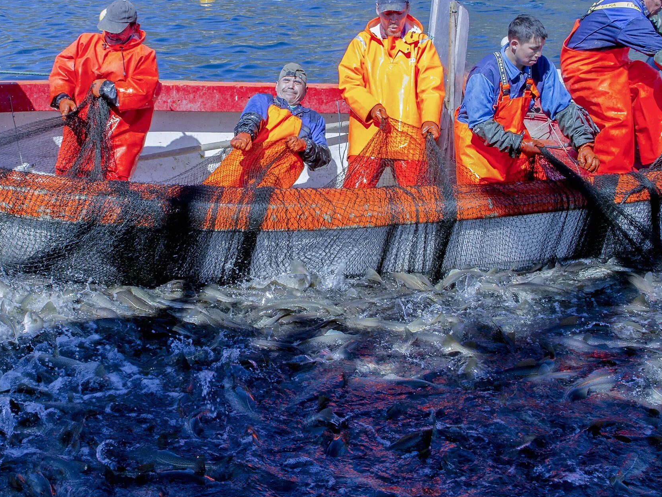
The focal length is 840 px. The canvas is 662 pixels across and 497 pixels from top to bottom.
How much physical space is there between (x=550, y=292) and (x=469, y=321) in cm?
72

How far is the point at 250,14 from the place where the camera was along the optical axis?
59.7 ft

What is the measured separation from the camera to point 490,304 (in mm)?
5952

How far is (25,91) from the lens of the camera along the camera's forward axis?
7756 millimetres

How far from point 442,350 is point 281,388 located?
1.09 meters

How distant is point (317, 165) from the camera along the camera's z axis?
650 cm

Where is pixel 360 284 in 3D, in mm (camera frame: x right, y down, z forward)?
(203, 254, 6001)

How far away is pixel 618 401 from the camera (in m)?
5.07

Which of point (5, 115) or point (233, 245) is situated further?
point (5, 115)

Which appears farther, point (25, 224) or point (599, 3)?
point (599, 3)

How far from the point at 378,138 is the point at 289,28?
1124cm

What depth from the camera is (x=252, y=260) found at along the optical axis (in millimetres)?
5804

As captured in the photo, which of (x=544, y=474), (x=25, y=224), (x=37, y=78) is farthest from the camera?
(x=37, y=78)

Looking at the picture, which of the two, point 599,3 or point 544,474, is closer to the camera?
point 544,474

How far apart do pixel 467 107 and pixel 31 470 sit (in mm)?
3562

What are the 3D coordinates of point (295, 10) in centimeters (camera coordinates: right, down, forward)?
(-80, -537, 1856)

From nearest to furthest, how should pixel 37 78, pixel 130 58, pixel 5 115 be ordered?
pixel 130 58, pixel 5 115, pixel 37 78

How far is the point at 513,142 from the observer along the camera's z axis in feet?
18.5

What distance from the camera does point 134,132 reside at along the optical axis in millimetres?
6636

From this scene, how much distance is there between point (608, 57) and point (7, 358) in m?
4.88

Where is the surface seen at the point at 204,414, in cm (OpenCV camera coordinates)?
(-73, 95, 484)

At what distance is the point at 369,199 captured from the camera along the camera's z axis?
225 inches

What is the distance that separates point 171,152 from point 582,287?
3.90 metres
